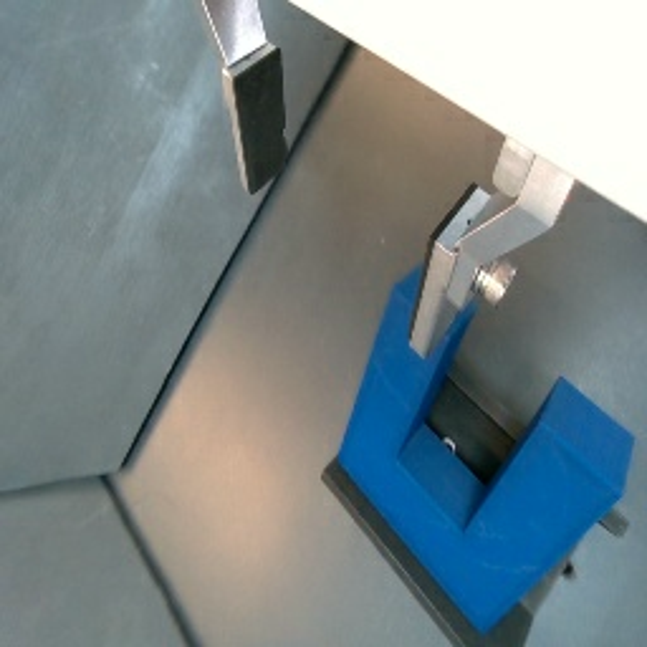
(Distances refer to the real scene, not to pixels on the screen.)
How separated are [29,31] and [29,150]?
5.7 centimetres

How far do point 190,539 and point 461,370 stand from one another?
0.222m

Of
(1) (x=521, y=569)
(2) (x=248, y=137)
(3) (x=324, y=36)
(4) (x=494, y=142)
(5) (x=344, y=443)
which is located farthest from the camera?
(3) (x=324, y=36)

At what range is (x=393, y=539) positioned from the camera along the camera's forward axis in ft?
0.710

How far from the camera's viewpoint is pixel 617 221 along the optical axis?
226 mm

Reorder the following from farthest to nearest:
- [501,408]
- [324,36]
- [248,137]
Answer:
[324,36] → [501,408] → [248,137]

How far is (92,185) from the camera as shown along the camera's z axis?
0.939ft

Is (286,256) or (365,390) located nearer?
(365,390)

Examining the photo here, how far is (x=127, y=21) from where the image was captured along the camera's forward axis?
272 mm

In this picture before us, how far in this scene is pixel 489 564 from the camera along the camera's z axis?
0.180 meters

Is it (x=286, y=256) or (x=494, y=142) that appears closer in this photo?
(x=494, y=142)

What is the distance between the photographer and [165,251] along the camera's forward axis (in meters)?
0.306

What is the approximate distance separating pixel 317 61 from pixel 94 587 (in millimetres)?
345

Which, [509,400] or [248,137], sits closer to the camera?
[248,137]

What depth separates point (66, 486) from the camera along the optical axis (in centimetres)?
33.2

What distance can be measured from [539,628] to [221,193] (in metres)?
0.295

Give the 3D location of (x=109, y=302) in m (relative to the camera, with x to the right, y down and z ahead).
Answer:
(-0.160, -0.012, 0.304)

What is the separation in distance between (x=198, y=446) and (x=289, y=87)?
0.731 ft

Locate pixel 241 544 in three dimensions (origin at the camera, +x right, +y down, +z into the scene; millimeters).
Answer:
(-55, 122, 287)

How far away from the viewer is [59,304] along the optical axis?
297mm

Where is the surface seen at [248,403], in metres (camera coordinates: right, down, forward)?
(-0.051, 0.046, 0.301)

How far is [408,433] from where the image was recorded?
19.4cm

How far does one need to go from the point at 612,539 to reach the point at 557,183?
19.9 centimetres
